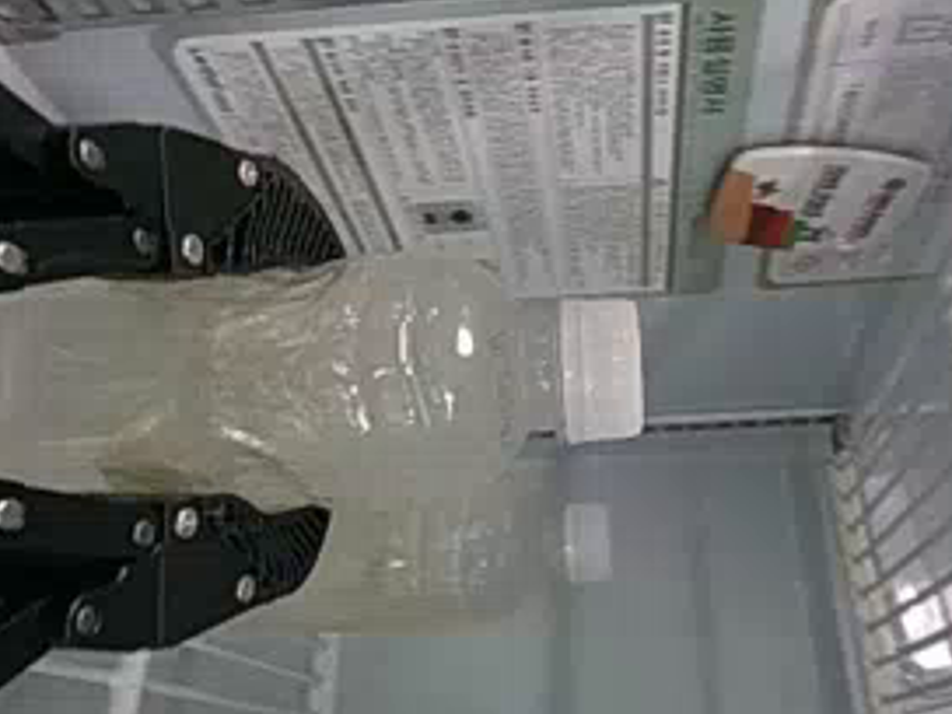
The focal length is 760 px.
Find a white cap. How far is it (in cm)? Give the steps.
Position in the image: (600, 327)
Edges: (596, 303), (606, 439)
Apparent span = √((606 - 596)² + (439 - 303)²) = 136 px
Physical span ≈ 2.9 cm
Distance from the camera = focal length · physical span / apparent span = 760 · 2.9 / 136 = 16.2 cm
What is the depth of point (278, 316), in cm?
14.4
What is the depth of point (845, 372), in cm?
37.6
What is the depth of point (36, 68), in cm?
20.7
